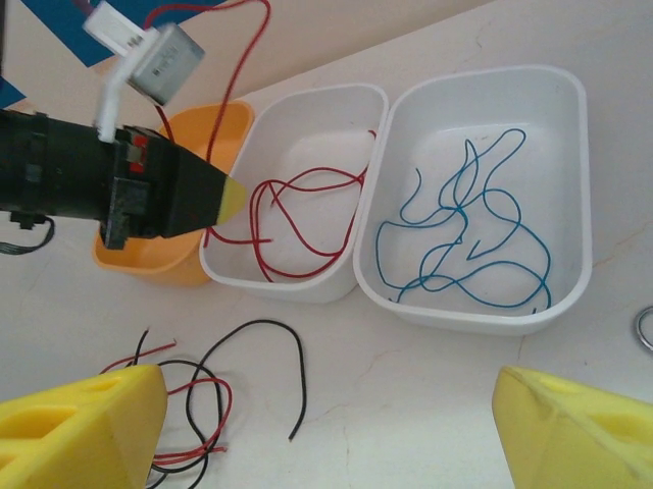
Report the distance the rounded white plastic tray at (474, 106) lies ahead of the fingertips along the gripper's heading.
0.350 m
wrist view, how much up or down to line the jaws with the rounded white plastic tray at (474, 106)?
0.017 m up
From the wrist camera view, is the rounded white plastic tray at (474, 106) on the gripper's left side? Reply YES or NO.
NO
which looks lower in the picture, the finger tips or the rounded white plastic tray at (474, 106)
the finger tips
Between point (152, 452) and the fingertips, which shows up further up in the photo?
the fingertips
